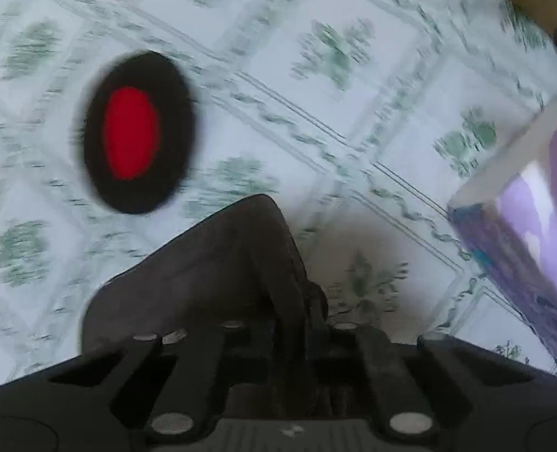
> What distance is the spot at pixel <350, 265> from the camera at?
0.20 m
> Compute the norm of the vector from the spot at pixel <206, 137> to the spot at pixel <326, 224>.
0.08 m
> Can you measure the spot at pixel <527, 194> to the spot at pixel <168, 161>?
0.16 m
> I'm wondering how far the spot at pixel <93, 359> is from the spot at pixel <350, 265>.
0.14 m
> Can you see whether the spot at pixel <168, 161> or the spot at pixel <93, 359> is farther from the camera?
The spot at pixel <168, 161>
